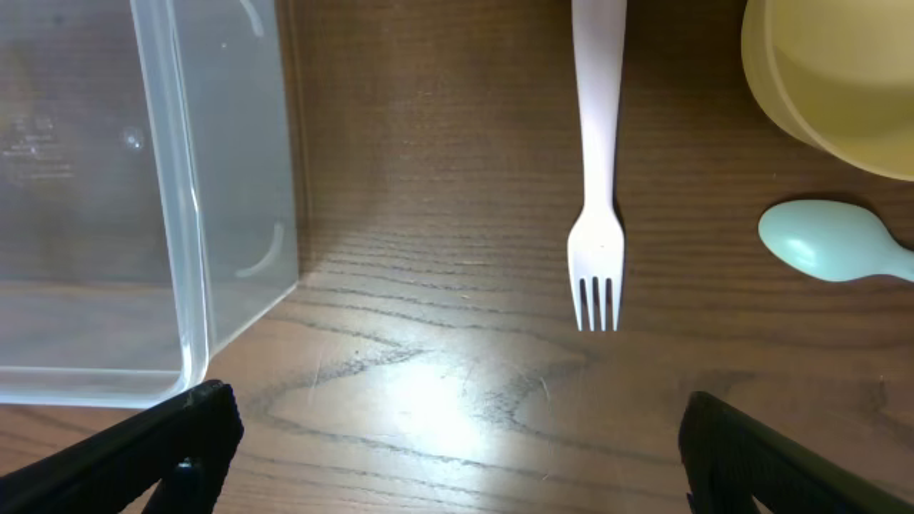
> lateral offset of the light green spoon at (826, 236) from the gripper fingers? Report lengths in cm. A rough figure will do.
16 cm to the right
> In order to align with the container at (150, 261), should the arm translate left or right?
left
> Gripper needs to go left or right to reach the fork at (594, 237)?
right
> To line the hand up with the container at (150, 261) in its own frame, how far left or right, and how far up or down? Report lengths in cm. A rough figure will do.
17 cm to the left and 4 cm down
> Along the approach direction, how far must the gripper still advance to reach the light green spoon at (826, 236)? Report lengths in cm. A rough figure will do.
11 cm
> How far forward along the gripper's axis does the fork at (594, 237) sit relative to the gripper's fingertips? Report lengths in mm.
126 mm
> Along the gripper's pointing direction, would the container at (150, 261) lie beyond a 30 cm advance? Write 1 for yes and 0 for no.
0
